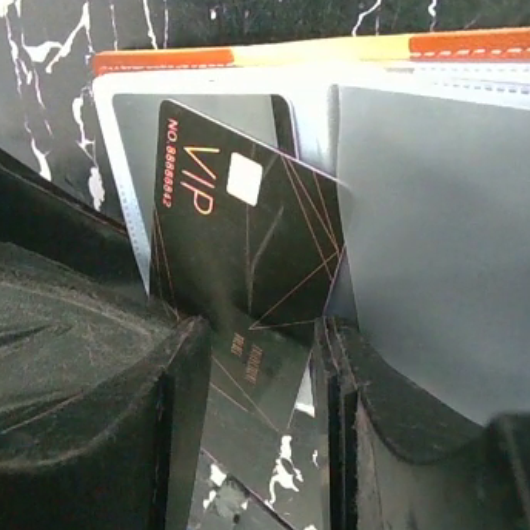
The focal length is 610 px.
- the dark VIP card horizontal offset from tool tip: 0.3 centimeters left
